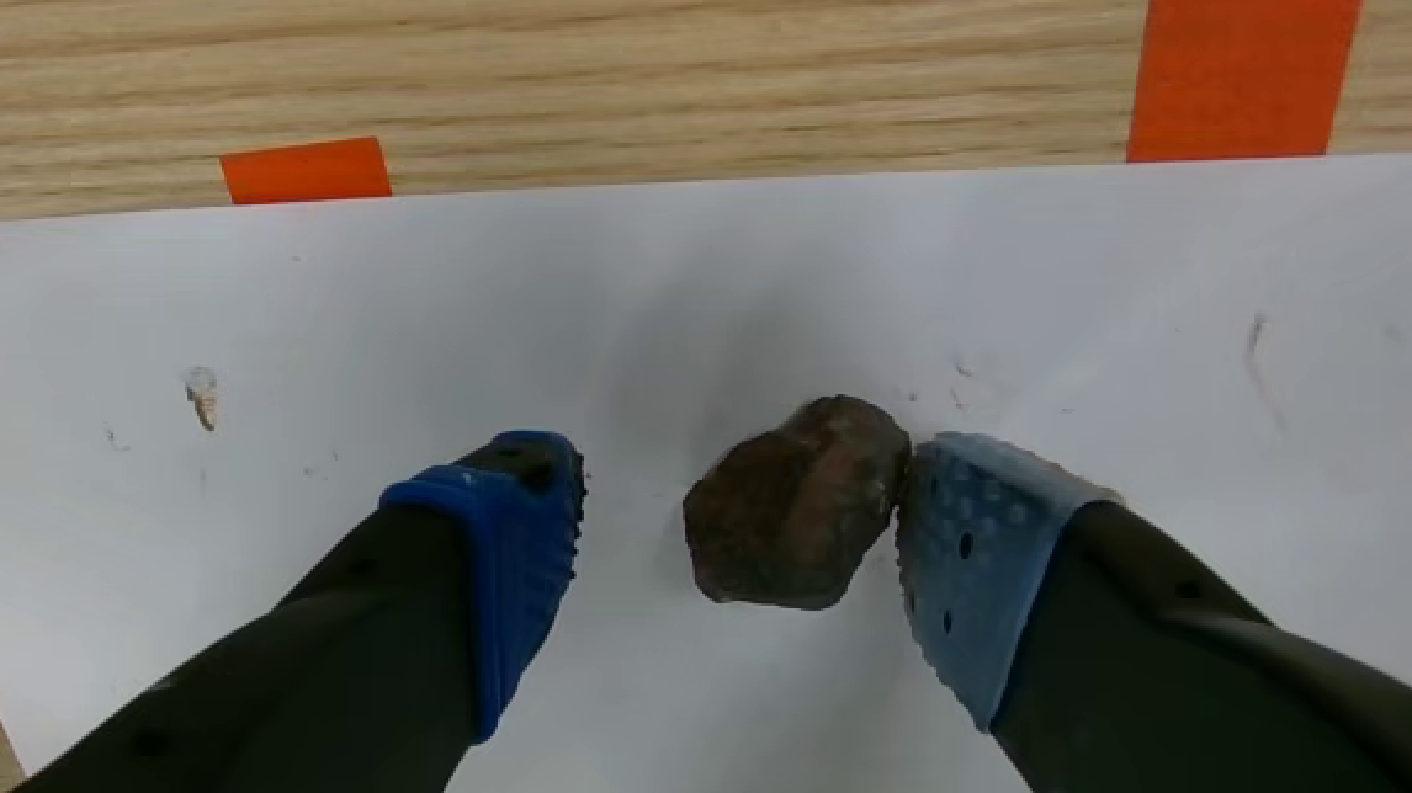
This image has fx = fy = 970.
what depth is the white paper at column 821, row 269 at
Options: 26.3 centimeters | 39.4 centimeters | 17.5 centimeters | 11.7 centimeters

11.7 centimeters

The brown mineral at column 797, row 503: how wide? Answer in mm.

21 millimeters

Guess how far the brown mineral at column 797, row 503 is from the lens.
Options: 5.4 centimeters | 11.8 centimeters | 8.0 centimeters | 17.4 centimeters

11.8 centimeters

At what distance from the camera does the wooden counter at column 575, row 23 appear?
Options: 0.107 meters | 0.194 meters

0.107 meters

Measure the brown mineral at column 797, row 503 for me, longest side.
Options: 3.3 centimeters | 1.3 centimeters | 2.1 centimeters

3.3 centimeters

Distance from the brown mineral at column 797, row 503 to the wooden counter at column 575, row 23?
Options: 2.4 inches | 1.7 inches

2.4 inches

